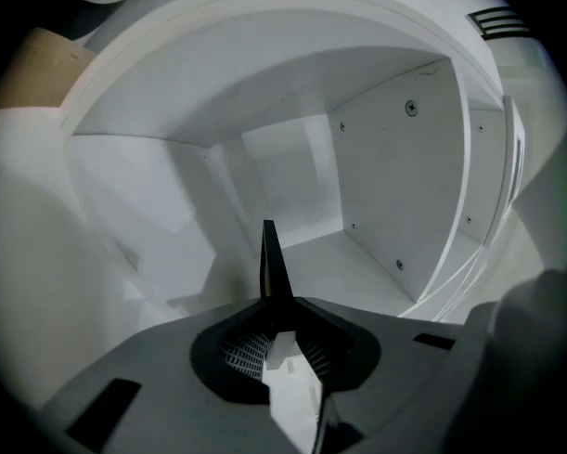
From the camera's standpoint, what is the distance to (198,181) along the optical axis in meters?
0.159

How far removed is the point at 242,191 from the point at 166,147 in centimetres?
15.3

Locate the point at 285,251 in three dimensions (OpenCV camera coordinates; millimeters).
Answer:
(4, 53, 304)

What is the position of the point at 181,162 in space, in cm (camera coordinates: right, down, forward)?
(-11.4, -7.2, 12.9)

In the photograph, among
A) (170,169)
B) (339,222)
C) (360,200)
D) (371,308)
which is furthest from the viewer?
(339,222)

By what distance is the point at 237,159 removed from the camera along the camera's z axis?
22.4 cm

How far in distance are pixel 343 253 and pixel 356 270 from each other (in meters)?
0.044

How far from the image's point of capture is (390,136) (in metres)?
0.111

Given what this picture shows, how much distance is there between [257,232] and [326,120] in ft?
0.843

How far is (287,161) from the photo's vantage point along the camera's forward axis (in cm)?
24.4

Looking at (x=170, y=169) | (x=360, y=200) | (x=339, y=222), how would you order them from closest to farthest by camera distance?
(x=170, y=169) < (x=360, y=200) < (x=339, y=222)

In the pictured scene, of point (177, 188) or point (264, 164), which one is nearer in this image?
point (177, 188)

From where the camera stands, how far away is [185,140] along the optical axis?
0.130 m

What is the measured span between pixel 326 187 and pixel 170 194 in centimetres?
25.9

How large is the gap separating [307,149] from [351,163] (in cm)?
8.4

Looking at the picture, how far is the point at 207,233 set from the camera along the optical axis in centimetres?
15.6

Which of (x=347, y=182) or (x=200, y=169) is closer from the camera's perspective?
(x=200, y=169)

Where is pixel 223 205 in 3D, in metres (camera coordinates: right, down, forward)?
(-0.098, -0.035, 0.217)

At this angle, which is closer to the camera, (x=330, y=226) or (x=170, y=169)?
(x=170, y=169)

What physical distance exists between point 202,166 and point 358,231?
0.282 m

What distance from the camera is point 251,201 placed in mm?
264

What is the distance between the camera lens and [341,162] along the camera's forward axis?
0.234m

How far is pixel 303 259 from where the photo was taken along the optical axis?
26.7cm
